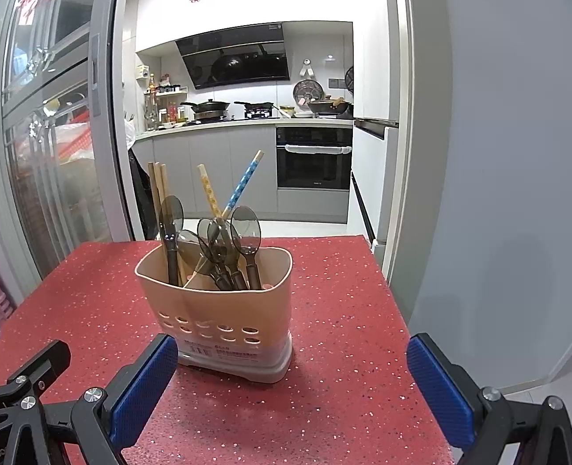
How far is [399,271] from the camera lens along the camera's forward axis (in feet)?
1.570

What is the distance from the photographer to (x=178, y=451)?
18.2 centimetres

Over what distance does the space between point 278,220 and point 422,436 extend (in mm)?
1977

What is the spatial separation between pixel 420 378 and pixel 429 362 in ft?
0.037

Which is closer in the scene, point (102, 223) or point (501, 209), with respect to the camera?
point (501, 209)

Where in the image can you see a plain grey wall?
(519, 156)

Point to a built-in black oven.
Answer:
[313, 158]

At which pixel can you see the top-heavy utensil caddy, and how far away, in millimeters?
(227, 310), 226 millimeters

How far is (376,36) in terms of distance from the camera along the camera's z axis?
0.544 metres

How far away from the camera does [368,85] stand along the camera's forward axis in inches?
29.62

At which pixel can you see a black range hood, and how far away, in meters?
(236, 57), 2.045 meters

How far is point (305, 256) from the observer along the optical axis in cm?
52.7

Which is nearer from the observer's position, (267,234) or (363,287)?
(363,287)

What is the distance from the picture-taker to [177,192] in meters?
2.158

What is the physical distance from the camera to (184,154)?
6.625 ft

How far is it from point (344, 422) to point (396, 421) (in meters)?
0.055

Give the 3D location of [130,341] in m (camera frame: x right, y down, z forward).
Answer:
(-0.222, 0.148, 0.316)

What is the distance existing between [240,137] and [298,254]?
1605mm

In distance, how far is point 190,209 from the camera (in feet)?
7.252

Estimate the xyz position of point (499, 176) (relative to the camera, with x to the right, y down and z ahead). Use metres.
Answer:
(0.381, -0.113, 0.370)

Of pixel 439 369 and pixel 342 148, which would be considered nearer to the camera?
pixel 439 369
